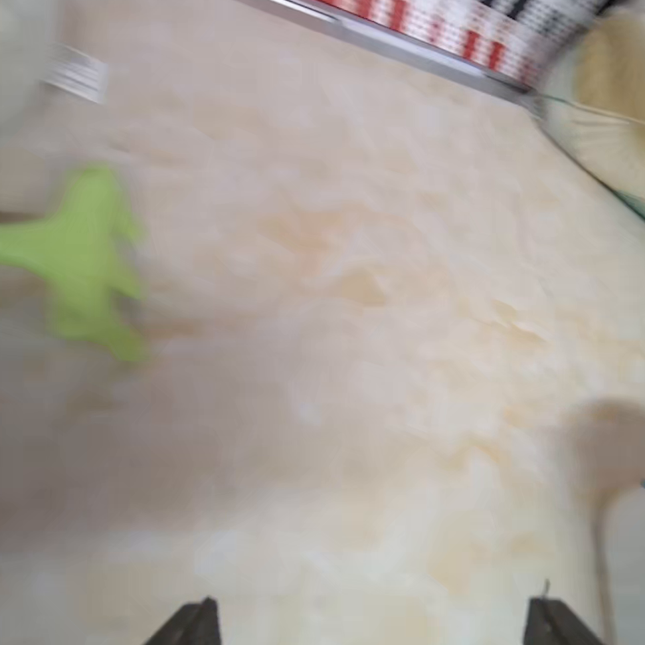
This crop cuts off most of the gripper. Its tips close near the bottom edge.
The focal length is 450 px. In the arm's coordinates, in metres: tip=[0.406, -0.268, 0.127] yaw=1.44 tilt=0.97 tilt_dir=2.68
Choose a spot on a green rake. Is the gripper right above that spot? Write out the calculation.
Green rake: pixel (71, 255)
Going straight down, the gripper lands at: (252, 606)
Offset right in the picture ≈ -0.090 m
Offset up in the picture ≈ 0.115 m
Picture right, in the arm's axes = (cos(yaw), sin(yaw)) = (cos(1.44), sin(1.44)) = (0.130, 0.991)
Picture up, in the arm's axes = (-sin(yaw), cos(yaw)) = (-0.991, 0.130)
Move = offset right × picture right + offset up × picture up = -0.090 × (0.130, 0.991) + 0.115 × (-0.991, 0.130) = (-0.126, -0.074) m
Goal = tip + move = (0.406, -0.268) + (-0.126, -0.074) = (0.280, -0.342) m
Length of the move = √((-0.126)² + (-0.074)²) = 0.146 m
Lined up (within 0.02 m)? 0.146 ≥ 0.02, so no
